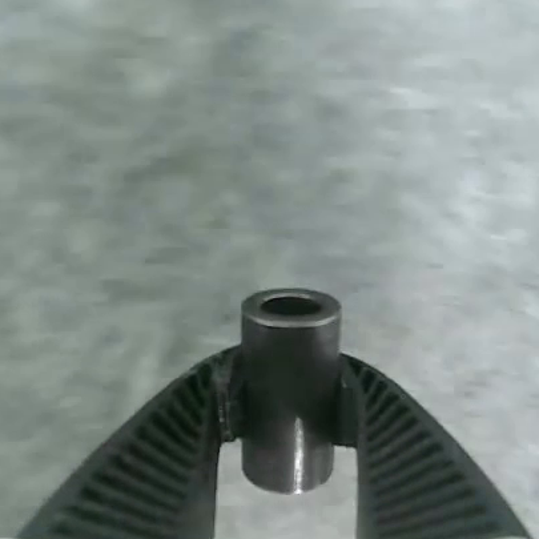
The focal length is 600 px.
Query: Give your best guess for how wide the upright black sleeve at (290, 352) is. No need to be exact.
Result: I'd estimate 2 cm.
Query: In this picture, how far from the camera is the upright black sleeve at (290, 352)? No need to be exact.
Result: Estimated at 11 cm.
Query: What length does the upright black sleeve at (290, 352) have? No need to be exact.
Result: It comes to about 4 cm.
